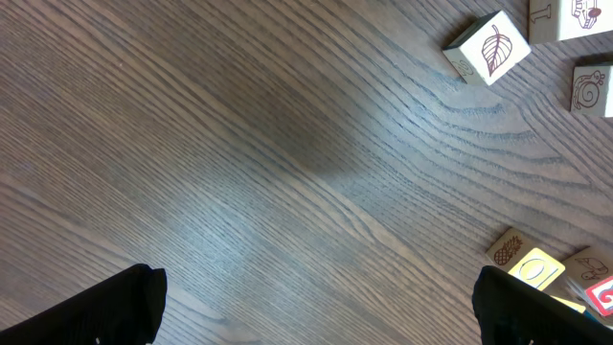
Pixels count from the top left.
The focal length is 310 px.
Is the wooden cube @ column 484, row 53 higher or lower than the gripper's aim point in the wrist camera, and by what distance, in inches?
2.2 up
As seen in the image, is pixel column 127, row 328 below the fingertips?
yes
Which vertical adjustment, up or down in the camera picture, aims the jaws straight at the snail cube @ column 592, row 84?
up
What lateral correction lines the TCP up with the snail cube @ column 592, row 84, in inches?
6.9 right
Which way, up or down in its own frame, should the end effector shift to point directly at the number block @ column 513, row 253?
down
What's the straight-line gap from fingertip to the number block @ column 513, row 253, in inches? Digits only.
7.9
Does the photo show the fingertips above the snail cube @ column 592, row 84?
no
